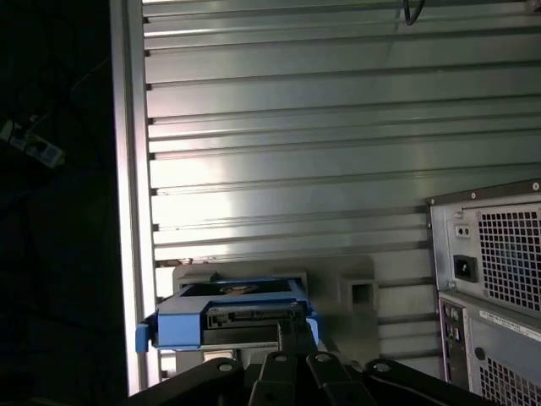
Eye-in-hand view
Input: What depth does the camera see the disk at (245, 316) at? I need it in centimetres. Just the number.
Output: 21.1
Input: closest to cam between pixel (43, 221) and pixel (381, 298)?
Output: pixel (381, 298)
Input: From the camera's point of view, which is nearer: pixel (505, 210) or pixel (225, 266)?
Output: pixel (505, 210)
